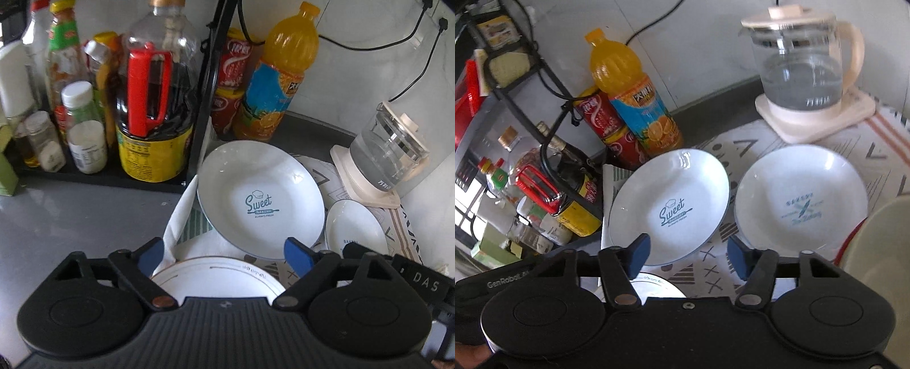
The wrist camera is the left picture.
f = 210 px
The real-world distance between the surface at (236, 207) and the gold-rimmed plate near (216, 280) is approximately 0.114 m.
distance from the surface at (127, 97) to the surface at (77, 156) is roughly 0.118 m
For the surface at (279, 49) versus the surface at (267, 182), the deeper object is the surface at (267, 182).
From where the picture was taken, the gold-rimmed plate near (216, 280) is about 0.227 m away.
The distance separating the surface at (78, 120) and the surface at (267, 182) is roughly 0.301 m.
